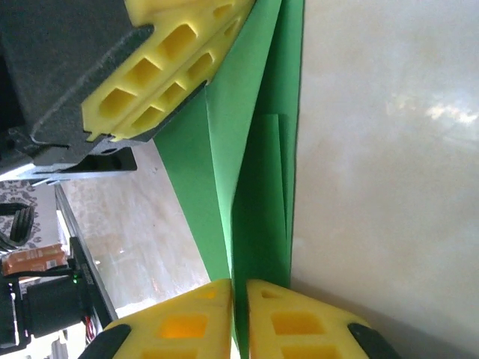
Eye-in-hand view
In the direction the gripper is pointing, how far off is the green sheet at column 227, row 149? [mm] Roughly is fine.
The green sheet at column 227, row 149 is 18 mm ahead.

For alignment with the green sheet at column 227, row 149, how should the TCP move across and up or down in its own frame? [mm] Roughly is fine.
4 mm to the left and 42 mm up, then it's aligned.

